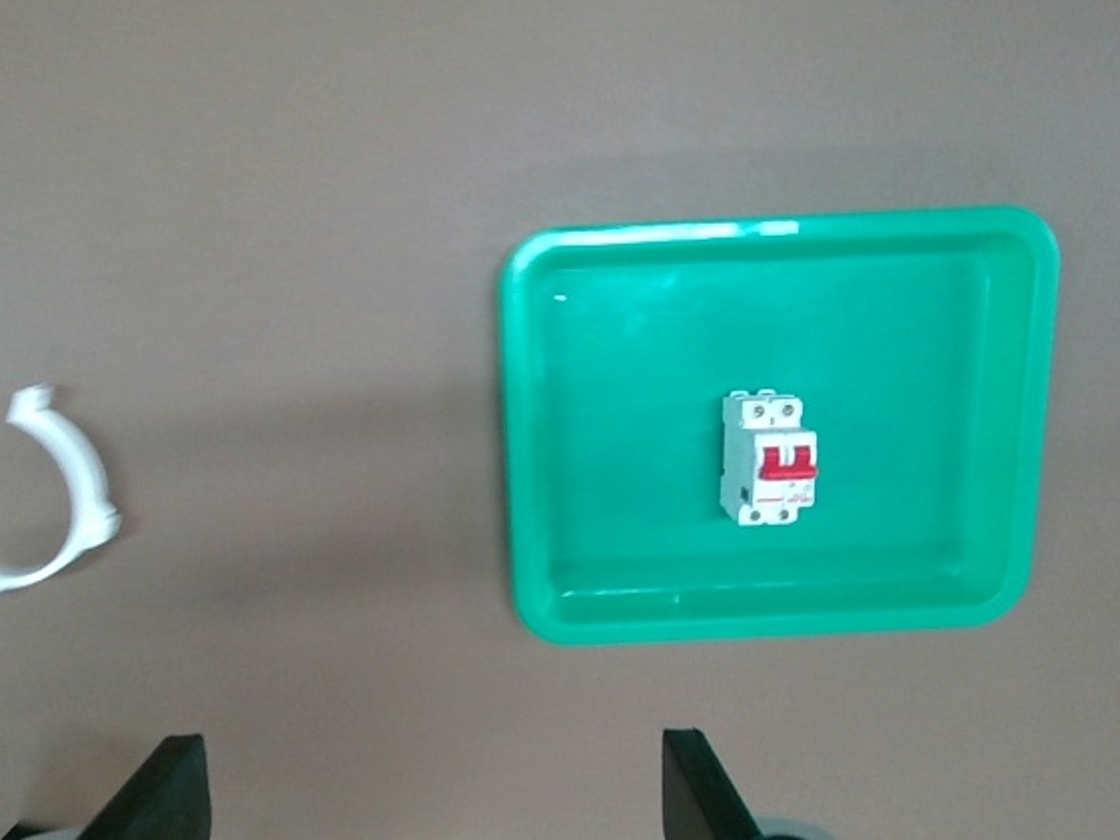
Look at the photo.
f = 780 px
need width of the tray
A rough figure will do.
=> Width-wise, the tray comes in at 0.33 m.
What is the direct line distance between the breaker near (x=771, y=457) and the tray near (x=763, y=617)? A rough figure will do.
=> The vector from the breaker to the tray has a length of 0.12 m.
